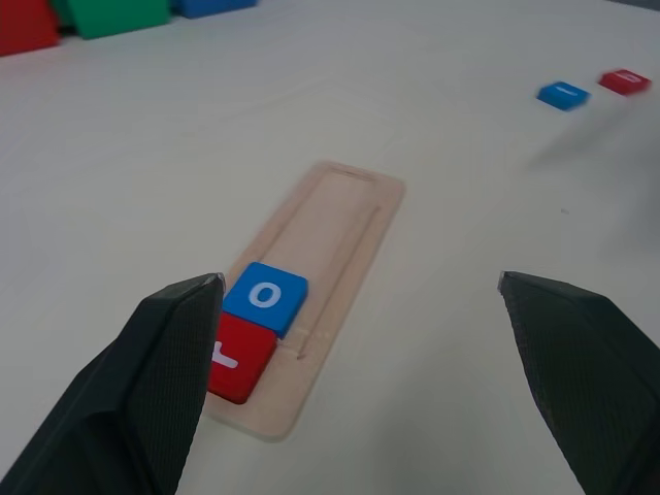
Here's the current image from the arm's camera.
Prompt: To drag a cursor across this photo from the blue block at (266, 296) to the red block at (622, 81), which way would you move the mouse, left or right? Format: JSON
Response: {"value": "right"}

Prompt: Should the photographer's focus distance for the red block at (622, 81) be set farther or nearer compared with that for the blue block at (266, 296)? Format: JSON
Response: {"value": "farther"}

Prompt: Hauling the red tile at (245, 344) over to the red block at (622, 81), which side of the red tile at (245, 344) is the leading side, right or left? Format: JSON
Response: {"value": "right"}

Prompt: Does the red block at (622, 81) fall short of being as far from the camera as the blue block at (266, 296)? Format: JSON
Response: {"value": "no"}

